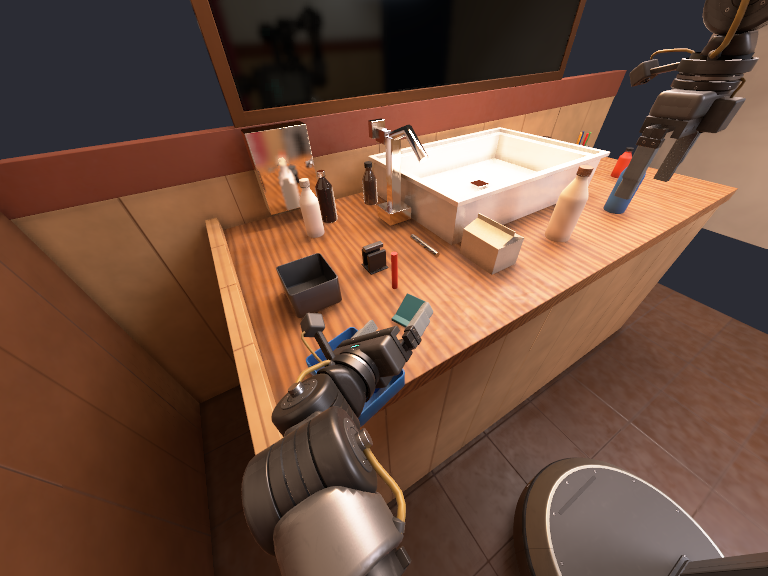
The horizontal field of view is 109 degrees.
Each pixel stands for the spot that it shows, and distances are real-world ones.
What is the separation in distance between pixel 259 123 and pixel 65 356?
854mm

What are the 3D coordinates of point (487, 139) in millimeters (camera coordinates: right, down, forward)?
(495, -711, 1322)

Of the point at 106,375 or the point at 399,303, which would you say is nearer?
the point at 399,303

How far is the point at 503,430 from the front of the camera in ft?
4.201

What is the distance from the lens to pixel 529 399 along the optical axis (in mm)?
1385

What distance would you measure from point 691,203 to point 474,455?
1.303 meters

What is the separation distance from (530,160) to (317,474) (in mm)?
1468

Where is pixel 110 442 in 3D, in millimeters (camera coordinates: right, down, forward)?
(-750, 424, 758)

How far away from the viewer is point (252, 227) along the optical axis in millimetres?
1026

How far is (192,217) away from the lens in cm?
95.1

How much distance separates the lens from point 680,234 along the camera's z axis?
1087 millimetres

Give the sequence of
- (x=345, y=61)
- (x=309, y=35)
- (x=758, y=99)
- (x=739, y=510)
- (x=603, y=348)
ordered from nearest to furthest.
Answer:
(x=309, y=35) < (x=345, y=61) < (x=739, y=510) < (x=603, y=348) < (x=758, y=99)

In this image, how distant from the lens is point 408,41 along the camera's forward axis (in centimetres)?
99.0

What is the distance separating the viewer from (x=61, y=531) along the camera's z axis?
0.546m

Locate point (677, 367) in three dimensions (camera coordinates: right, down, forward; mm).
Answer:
(1575, 427, 1483)

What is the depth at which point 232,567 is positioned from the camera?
0.976 metres

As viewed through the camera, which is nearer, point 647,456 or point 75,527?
point 75,527

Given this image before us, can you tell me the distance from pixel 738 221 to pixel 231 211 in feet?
12.293

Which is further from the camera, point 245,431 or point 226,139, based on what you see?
point 245,431

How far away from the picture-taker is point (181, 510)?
93.4cm

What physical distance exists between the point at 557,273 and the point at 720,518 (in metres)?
1.206

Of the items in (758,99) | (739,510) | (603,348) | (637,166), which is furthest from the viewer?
(758,99)

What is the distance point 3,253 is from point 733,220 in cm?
423.0
